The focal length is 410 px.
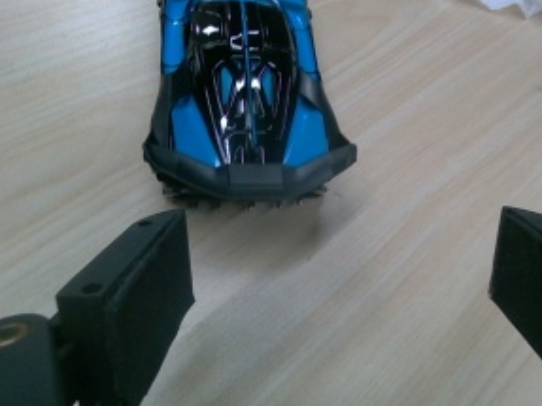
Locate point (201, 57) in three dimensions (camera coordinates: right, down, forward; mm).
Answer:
(-25, -52, 149)

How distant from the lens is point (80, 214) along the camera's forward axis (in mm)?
150

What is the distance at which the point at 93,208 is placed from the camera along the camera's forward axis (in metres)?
0.15

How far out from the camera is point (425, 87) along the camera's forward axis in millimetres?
206

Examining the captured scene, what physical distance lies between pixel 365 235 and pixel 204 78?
0.275 ft

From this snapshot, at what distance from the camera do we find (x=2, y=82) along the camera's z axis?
0.566 feet

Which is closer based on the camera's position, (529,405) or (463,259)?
(529,405)

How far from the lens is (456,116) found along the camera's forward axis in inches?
7.87

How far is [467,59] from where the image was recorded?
0.22 meters

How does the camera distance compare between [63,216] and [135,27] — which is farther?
[135,27]

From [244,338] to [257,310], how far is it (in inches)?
0.41

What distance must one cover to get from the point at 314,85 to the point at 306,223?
0.172 feet

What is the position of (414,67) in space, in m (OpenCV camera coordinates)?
(0.077, -0.073, 0.213)

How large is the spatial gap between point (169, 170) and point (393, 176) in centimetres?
9.7

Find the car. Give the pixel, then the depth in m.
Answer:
(244, 84), 0.144 m

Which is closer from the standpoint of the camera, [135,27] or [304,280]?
[304,280]

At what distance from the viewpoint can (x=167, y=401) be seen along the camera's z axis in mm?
124

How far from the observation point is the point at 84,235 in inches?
5.75
